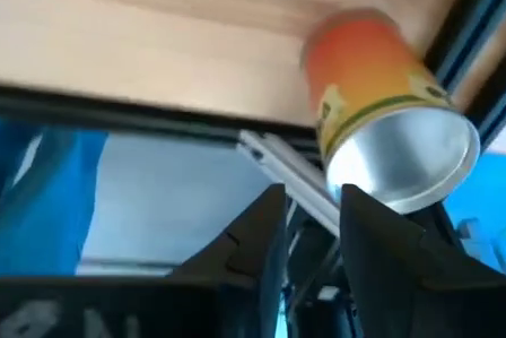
> What's the end-to-end length of the orange can at (389, 117)?
[a] 11.8 cm
[b] 5.6 cm
[a]
> Measure the width of the orange can at (389, 117) from the image.
[a] 6.8 cm
[b] 14.8 cm
[a]
> How far into the scene is the orange can at (389, 117), counting from the camera?
[a] 15.7 cm
[b] 8.3 cm
[a]
